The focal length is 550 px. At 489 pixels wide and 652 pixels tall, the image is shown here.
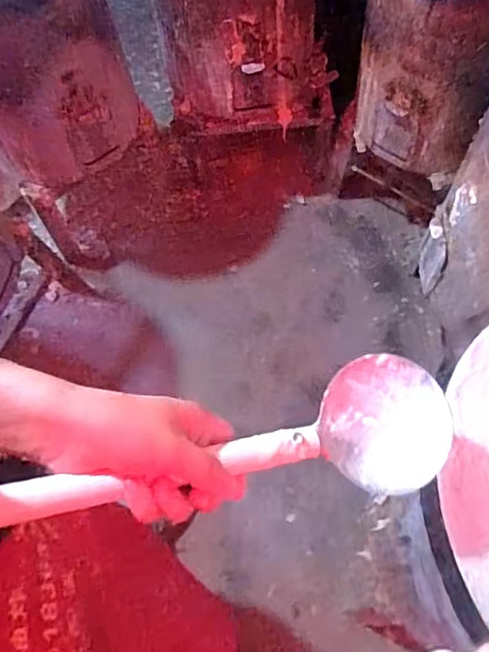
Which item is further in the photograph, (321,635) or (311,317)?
(311,317)

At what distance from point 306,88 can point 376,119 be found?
192 millimetres

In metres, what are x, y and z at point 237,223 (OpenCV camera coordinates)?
(-0.016, -0.300, 1.515)

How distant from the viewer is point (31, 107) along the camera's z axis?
39.31 inches

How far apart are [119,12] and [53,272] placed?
650 millimetres

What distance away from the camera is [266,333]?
4.595 feet

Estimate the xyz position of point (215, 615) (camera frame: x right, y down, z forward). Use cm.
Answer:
(-3.2, 33.9, 78.0)

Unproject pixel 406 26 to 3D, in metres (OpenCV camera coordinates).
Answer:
(0.288, -0.533, 0.877)

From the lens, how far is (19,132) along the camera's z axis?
1.054 m

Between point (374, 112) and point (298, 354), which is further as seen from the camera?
point (298, 354)

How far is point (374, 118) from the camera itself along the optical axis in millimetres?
1095

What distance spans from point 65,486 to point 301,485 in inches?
38.19

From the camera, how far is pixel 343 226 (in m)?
1.439

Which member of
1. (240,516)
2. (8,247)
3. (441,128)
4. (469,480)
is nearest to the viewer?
(469,480)

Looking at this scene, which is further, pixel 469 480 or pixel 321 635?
pixel 321 635

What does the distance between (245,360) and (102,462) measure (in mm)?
1060

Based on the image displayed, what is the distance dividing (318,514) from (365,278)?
54.2 centimetres

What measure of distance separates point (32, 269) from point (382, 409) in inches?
45.59

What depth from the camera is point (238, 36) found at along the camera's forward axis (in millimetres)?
1016

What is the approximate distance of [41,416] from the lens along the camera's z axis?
1.107ft

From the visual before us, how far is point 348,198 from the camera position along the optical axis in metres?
1.438

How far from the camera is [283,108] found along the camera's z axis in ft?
4.025

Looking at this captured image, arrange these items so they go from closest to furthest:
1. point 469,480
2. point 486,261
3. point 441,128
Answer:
point 469,480
point 486,261
point 441,128
